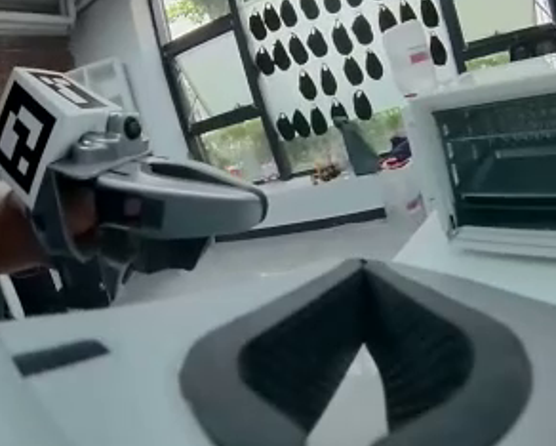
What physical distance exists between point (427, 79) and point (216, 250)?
230.7cm

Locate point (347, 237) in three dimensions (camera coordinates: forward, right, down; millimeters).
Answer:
(2154, 501, 119)

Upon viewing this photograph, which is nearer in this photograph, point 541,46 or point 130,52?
point 541,46

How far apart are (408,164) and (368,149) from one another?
402 millimetres

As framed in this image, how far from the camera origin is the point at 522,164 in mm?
405

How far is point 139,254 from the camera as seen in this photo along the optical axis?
0.221m

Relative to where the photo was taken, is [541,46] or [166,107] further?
[166,107]

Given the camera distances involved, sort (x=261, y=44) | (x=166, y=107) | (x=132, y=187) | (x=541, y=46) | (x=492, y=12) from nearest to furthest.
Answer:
(x=132, y=187) < (x=541, y=46) < (x=492, y=12) < (x=261, y=44) < (x=166, y=107)

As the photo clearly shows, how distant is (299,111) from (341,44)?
0.676 metres

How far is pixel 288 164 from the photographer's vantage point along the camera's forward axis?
2.616 m

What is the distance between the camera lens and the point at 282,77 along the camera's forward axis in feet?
7.412

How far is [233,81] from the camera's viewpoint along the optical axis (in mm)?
2468

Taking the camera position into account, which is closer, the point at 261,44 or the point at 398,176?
the point at 398,176

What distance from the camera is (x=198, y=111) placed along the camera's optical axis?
2760 millimetres

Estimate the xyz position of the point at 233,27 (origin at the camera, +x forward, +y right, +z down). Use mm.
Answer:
(2156, -481, -1606)

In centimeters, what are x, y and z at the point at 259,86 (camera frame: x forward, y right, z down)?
(233.8, -20.2, -113.7)

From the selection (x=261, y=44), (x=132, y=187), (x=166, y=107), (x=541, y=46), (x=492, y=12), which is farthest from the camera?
(x=166, y=107)

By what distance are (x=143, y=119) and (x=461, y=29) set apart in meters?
2.933

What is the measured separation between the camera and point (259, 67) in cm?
229.5

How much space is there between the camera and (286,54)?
2.149m

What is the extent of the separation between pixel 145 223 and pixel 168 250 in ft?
0.141

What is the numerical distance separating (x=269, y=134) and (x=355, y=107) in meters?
0.792

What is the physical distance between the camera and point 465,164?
16.86 inches
